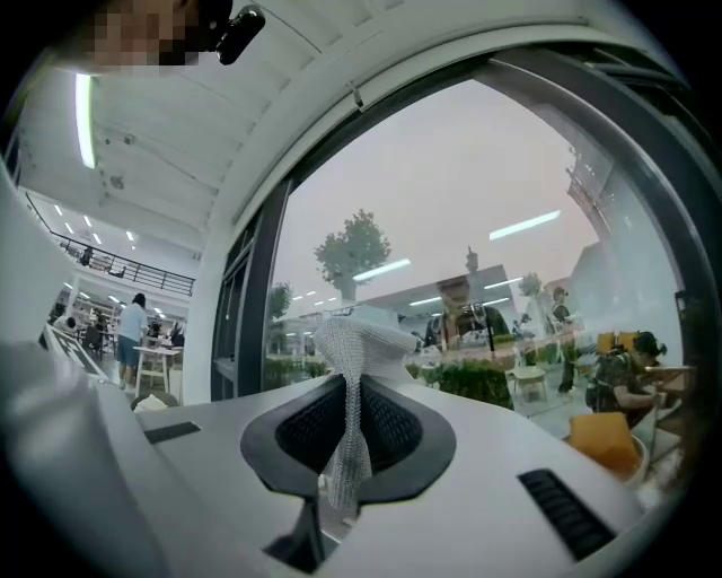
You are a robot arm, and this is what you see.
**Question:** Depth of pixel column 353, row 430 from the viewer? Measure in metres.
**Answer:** The depth is 0.082 m.

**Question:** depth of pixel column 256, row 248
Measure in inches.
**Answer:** I'd say 34.9 in.

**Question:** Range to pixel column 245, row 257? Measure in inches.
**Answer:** The camera is 41.3 in from pixel column 245, row 257.

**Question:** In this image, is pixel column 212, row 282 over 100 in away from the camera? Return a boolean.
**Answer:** False

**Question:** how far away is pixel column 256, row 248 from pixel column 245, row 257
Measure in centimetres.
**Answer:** Somewhere around 25.9 cm.

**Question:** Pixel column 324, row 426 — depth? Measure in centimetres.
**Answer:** It's roughly 7.8 cm from the lens.

